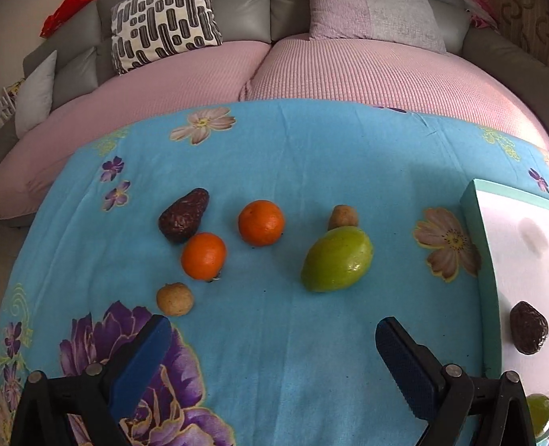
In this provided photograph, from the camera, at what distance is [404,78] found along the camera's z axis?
349 mm

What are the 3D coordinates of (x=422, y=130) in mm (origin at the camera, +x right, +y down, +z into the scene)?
(187, -122, 256)

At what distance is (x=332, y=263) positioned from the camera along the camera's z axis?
148mm

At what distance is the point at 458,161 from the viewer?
0.222 metres

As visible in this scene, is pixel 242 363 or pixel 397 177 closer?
pixel 242 363

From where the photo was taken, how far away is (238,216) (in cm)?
20.9

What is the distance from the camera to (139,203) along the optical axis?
23.4 centimetres

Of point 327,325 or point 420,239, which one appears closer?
point 327,325

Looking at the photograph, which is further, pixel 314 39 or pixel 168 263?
pixel 314 39

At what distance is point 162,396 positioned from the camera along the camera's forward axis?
0.413ft

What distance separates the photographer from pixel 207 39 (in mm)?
574

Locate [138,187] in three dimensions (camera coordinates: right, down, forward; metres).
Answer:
(-0.153, -0.043, 0.248)

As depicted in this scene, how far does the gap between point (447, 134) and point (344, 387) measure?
31.2cm

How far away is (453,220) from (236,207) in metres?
0.201

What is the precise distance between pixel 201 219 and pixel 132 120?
1.162 feet

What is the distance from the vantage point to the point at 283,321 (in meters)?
0.154

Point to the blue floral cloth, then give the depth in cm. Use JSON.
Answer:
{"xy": [307, 170], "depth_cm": 23.0}

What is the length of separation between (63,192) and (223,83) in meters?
0.353
